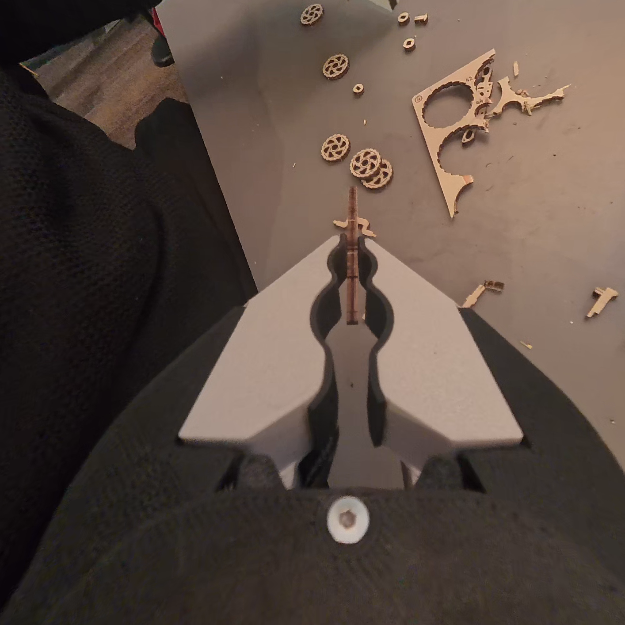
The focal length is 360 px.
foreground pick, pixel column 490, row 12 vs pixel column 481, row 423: Pixel column 481, row 423
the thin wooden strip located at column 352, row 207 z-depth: 0.15 m
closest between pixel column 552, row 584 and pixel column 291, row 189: Pixel column 552, row 584
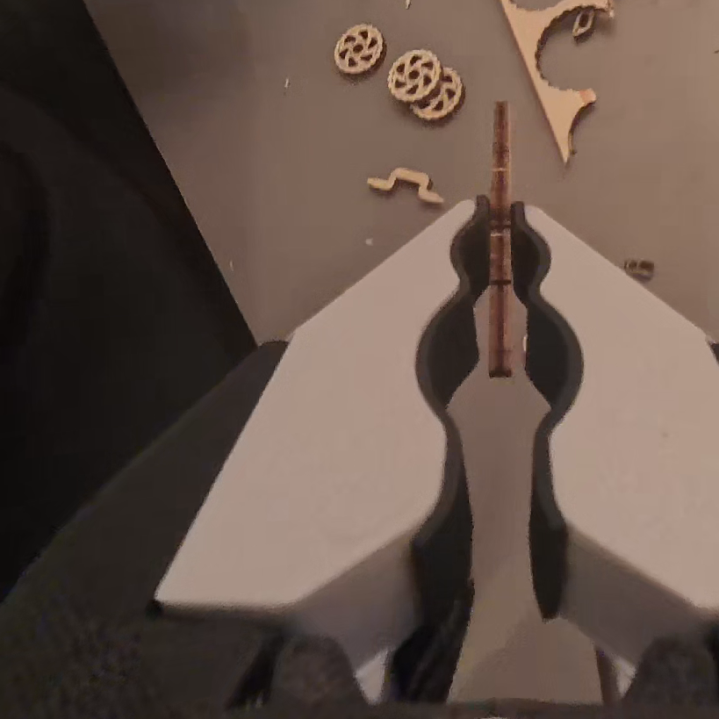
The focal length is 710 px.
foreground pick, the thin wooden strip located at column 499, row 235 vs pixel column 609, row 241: The thin wooden strip located at column 499, row 235
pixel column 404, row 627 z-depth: 0.08 m
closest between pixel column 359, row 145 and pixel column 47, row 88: Pixel column 359, row 145
